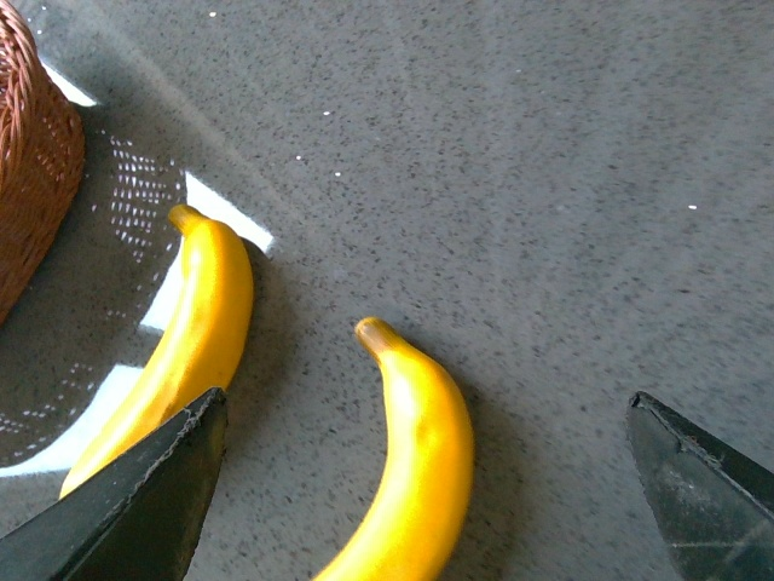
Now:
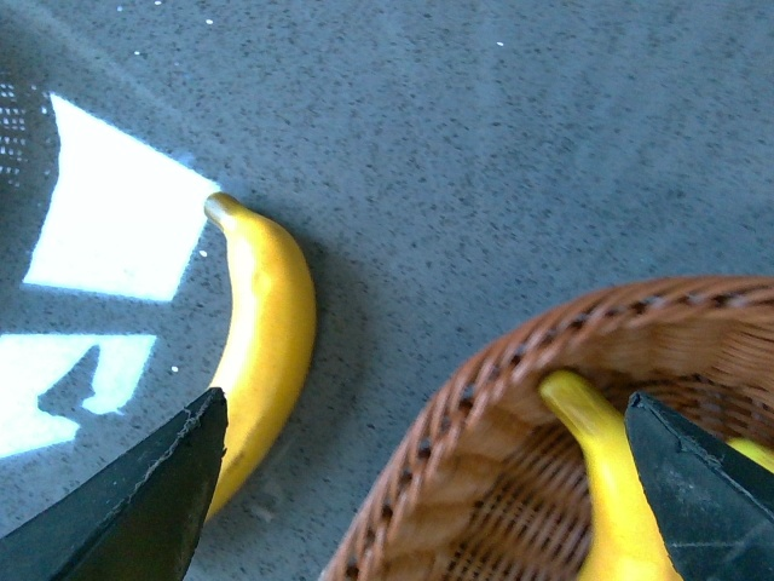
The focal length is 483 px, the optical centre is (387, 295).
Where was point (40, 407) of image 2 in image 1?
hidden
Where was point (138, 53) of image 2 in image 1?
[286, 147]
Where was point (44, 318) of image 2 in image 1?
hidden
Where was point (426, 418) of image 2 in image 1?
out of view
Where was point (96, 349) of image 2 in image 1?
hidden
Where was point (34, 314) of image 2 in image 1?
hidden
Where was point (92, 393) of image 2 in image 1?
hidden
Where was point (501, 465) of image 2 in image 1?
out of view
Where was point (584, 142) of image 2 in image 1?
out of view
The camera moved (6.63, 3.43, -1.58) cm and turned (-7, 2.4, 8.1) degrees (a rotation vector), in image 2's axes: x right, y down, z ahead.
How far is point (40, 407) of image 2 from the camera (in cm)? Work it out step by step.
Match in image 1: hidden, so can't triangulate
Estimated depth ≈ 29.0 cm
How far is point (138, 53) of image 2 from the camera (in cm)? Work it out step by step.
Match in image 1: (286, 147)
Lens distortion: small
Without the rotation = (286, 147) rotated by (7, -2.4, -8.1) degrees = (234, 96)
Shift in x = 234 − 138 = 96 px
Pixels from centre = 234 − 387 = -153 px
Depth = (focal length × move right − pixels from centre × move ahead) ÷ shift = (483 × 6.63 − (-153) × (-1.58)) ÷ 96 = (3202.29 − 241.74) ÷ 96 = 2960.55 ÷ 96 = 30.8 cm
